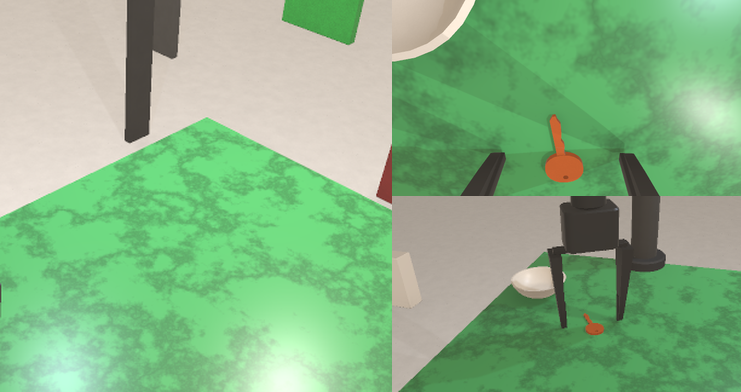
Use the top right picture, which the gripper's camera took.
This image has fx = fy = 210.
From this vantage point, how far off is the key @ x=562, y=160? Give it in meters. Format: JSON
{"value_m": 0.146}

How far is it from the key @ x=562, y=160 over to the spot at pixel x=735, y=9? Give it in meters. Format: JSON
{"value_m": 0.129}

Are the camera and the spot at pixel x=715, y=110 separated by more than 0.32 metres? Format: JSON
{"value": false}

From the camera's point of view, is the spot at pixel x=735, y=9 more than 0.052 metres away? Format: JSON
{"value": true}

